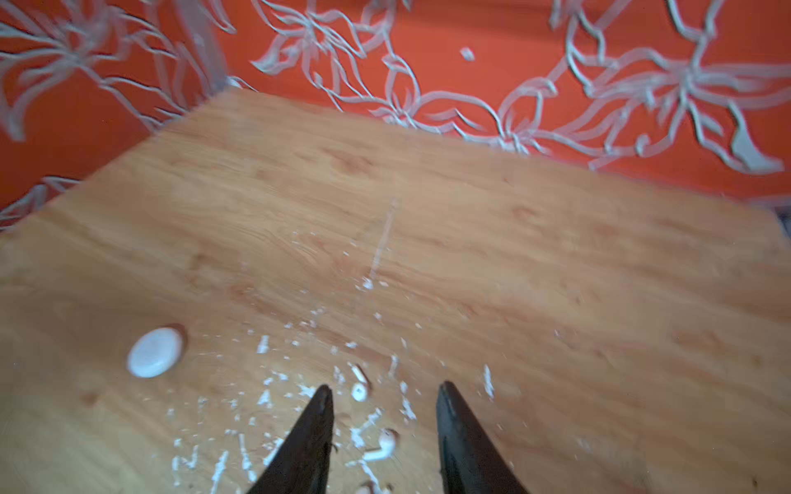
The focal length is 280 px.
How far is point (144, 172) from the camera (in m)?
0.515
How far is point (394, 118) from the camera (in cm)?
63.5
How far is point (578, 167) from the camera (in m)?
0.513
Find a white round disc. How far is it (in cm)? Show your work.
Position in the image: (155, 352)
Edge pixels: (143, 335), (166, 370)
Size in the image = √((166 − 143)² + (370 − 335)²) = 42 px
True size ≈ 4.7 cm
Depth = focal length × true size ÷ size in the image = 280 × 4.7 ÷ 42 = 31.3 cm
